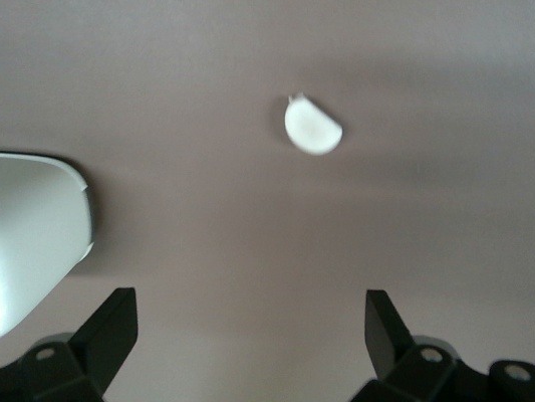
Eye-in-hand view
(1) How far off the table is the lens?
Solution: About 16.5 in
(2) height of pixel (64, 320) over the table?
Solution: About 0.0 in
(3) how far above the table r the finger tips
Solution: About 11.0 in
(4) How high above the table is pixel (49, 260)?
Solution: About 3.6 in
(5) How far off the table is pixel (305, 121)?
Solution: About 1.3 in
